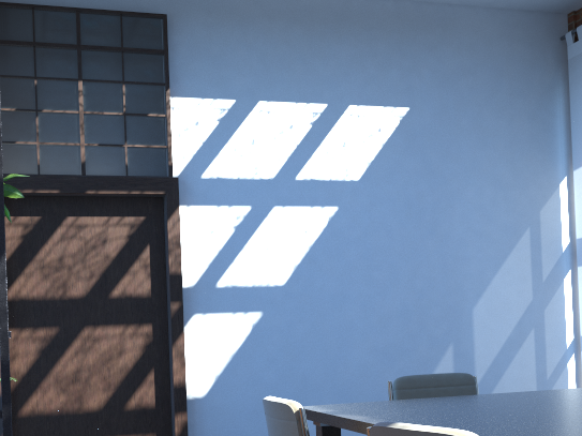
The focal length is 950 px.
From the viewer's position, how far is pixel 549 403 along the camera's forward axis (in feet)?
14.1

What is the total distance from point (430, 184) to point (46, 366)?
347cm

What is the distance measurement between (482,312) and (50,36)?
13.5ft

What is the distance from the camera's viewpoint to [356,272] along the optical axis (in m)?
7.87

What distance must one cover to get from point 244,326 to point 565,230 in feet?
10.1

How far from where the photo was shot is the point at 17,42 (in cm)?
732

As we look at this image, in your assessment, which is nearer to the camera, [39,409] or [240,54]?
[39,409]

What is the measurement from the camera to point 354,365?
7.77 m

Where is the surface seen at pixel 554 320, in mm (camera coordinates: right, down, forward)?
(2359, 913, 8327)

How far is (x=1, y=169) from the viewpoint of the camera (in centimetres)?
465

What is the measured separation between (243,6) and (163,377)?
9.97 ft

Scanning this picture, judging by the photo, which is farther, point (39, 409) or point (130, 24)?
point (130, 24)

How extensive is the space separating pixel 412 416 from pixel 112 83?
14.4ft

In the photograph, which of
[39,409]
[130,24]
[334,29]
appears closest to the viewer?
[39,409]

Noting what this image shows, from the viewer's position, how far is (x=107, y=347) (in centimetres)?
732

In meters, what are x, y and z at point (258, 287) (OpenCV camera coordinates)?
(-0.26, 0.56, 7.64)

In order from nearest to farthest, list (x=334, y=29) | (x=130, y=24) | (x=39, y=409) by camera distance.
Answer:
(x=39, y=409)
(x=130, y=24)
(x=334, y=29)

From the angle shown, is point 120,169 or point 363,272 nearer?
point 120,169

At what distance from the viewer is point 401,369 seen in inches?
310

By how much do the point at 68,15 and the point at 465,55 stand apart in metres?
3.33

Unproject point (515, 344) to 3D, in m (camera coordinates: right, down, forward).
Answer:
(1.97, 1.11, 8.19)

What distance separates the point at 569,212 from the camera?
8501 mm

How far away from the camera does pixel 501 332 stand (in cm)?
817
